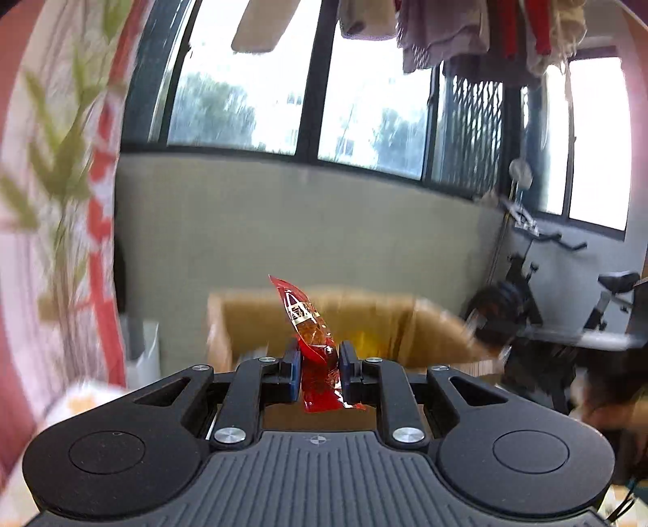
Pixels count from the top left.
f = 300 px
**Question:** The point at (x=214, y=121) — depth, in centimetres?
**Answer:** 130.3 centimetres

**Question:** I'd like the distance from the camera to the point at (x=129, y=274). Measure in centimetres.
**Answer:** 120.8 centimetres

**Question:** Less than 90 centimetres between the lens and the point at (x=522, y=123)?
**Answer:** nope

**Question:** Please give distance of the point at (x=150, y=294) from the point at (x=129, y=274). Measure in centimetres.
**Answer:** 13.8 centimetres

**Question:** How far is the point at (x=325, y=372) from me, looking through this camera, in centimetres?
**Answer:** 12.7 centimetres

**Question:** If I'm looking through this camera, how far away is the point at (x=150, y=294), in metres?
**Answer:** 1.264 metres

